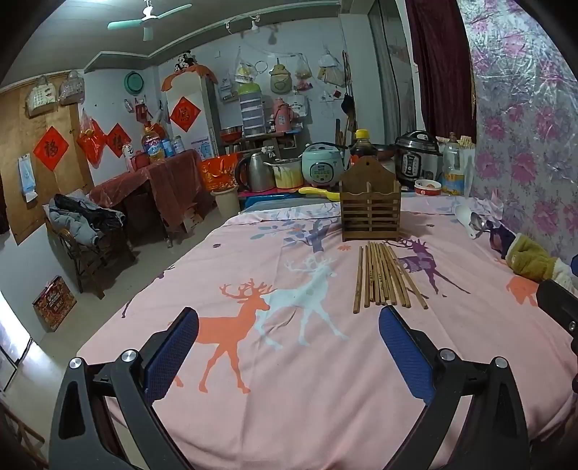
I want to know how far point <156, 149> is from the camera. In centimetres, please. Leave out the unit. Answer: 148
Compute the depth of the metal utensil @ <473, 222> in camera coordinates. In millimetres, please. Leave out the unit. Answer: 490
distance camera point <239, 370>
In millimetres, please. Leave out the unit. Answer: 229
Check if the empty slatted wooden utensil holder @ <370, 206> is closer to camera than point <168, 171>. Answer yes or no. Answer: Yes.
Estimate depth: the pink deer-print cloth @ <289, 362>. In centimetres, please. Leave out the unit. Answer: 24
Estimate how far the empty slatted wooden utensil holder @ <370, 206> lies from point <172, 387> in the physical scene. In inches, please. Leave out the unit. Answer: 20
